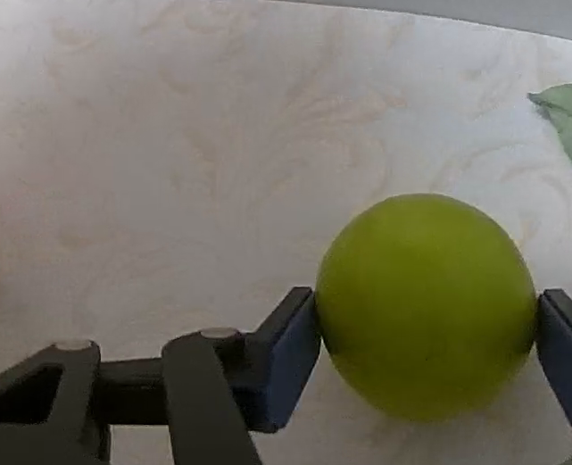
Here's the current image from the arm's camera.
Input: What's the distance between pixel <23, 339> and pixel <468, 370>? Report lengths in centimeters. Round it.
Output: 16
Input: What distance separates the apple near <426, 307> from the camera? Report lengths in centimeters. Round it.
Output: 12
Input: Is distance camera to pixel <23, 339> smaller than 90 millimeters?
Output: Nope.
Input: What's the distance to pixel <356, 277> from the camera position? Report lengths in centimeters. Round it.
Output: 13
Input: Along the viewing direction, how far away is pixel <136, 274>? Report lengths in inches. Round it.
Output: 9
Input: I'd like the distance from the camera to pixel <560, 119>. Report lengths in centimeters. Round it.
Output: 19
